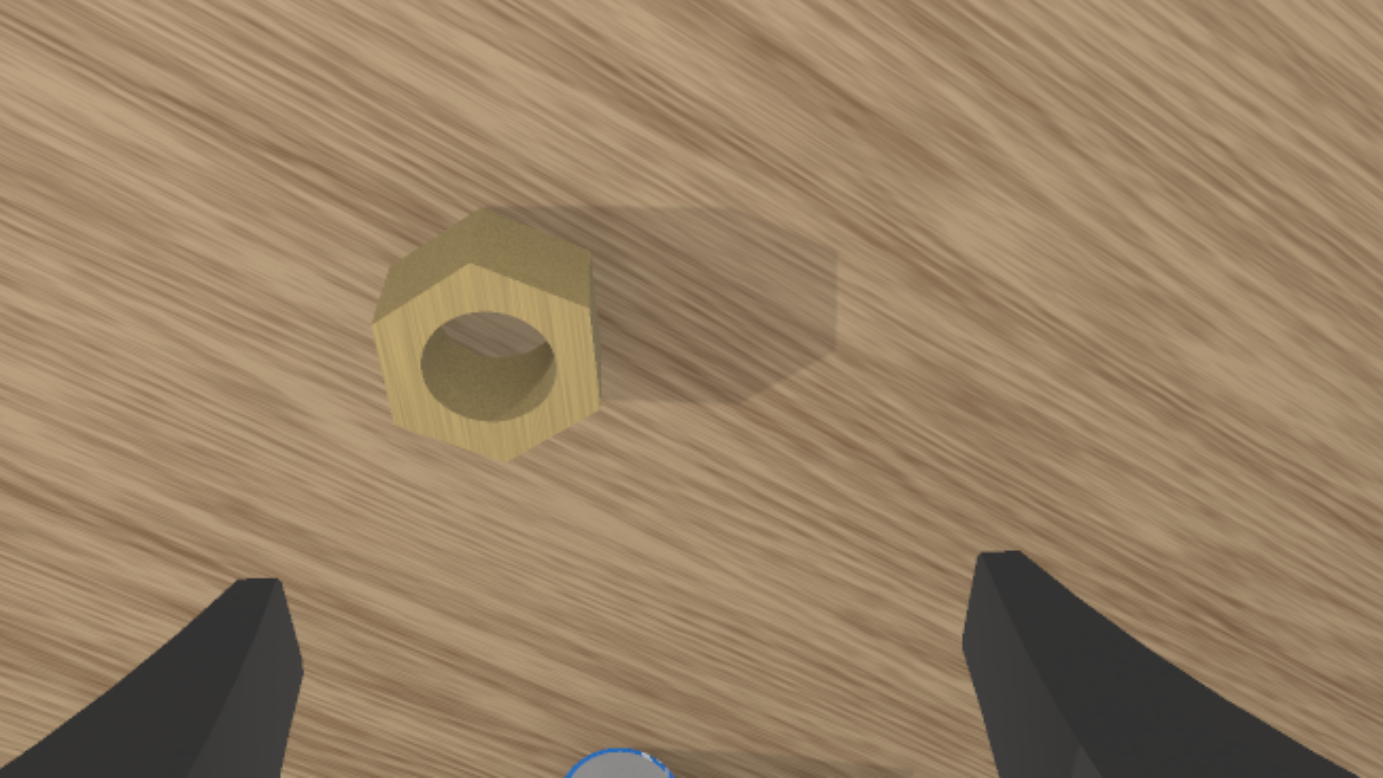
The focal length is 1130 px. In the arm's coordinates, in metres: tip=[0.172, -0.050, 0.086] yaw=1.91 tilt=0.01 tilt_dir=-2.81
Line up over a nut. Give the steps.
Nut: at (476, 383)
Where the gripper would land: (622, 270)
Offset right in the picture ≈ -0.023 m
Offset up in the picture ≈ -0.015 m
Picture right, in the arm's axes = (cos(yaw), sin(yaw)) = (cos(1.91), sin(1.91)) = (-0.333, 0.943)
Picture up, in the arm's axes = (-sin(yaw), cos(yaw)) = (-0.943, -0.333)
Move = offset right × picture right + offset up × picture up = -0.023 × (-0.333, 0.943) + (-0.015) × (-0.943, -0.333) = (0.022, -0.017) m
Goal = tip + move = (0.172, -0.050) + (0.022, -0.017) = (0.194, -0.067) m
Length of the move = √(0.022² + (-0.017)²) = 0.028 m
Lined up before moving (within 0.02 m)? 0.028 ≥ 0.02, so no
